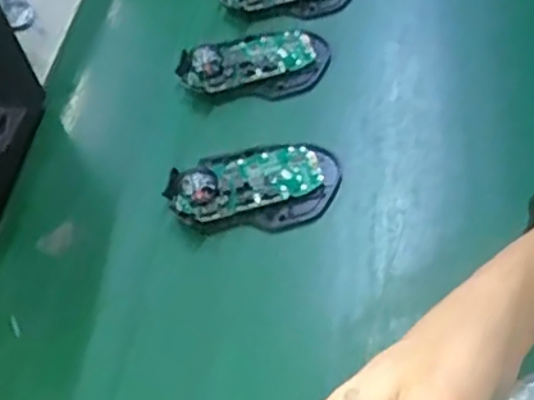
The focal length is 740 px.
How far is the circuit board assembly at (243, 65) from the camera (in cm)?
56.2
